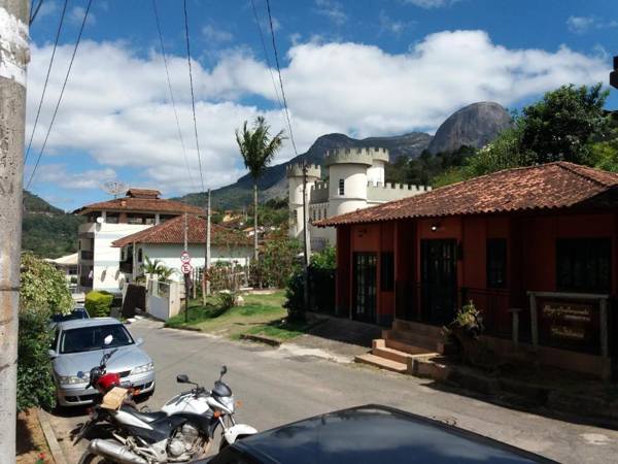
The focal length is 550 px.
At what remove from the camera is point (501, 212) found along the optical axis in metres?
11.9

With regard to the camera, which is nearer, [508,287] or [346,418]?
[346,418]

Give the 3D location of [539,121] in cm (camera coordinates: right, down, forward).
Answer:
(1281, -616, 3067)

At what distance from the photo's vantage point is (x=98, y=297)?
30.9 meters

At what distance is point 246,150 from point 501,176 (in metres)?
22.5

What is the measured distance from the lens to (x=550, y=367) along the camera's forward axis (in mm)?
10422

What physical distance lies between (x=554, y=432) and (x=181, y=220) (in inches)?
1463

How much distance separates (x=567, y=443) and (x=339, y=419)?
5.31m

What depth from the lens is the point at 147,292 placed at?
32.5m

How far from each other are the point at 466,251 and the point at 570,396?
530cm

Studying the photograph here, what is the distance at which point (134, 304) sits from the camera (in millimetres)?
34188

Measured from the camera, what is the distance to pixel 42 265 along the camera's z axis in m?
10.8

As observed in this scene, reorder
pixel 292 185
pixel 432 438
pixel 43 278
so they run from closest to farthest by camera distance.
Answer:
pixel 432 438
pixel 43 278
pixel 292 185

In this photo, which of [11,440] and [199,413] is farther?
[199,413]

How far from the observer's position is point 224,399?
20.0 feet

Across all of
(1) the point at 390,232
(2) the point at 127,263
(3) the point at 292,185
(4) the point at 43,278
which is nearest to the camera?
(4) the point at 43,278

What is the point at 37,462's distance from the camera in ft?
19.7

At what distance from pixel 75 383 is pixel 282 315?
13.5 metres

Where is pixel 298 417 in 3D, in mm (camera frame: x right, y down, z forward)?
(-168, 2863, 8539)

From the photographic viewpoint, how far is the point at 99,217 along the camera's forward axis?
52.4 metres

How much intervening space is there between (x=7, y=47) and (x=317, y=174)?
200 feet

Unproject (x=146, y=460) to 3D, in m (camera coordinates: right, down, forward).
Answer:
(-1.69, 2.37, 5.73)

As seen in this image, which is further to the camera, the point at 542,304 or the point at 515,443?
the point at 542,304
